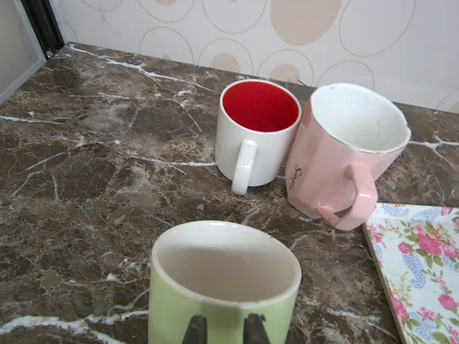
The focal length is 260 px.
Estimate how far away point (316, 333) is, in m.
0.22
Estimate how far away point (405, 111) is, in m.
0.43
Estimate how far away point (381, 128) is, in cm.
23.2
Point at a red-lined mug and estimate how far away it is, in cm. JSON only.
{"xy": [260, 111], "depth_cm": 30.4}
